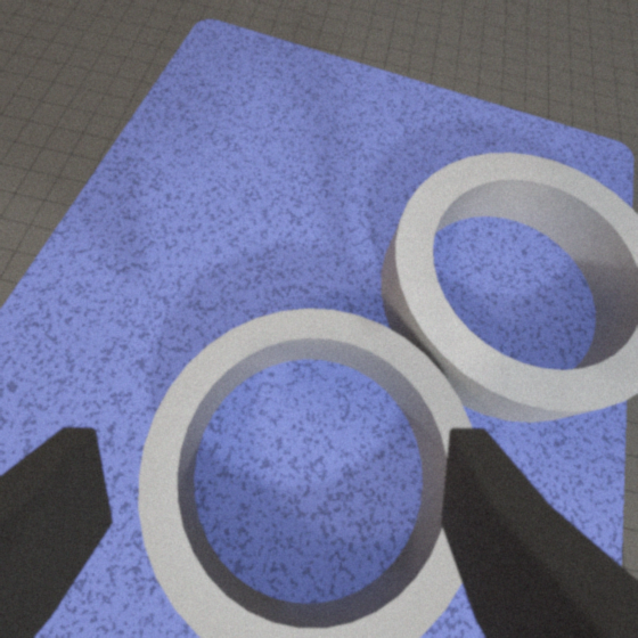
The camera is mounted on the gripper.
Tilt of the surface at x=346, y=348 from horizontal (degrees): 89
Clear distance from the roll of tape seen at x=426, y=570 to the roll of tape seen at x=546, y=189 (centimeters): 0.4
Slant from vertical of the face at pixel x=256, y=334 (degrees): 90
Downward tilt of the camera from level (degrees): 68
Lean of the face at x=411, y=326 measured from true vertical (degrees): 1
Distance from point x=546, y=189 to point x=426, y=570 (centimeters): 14.3
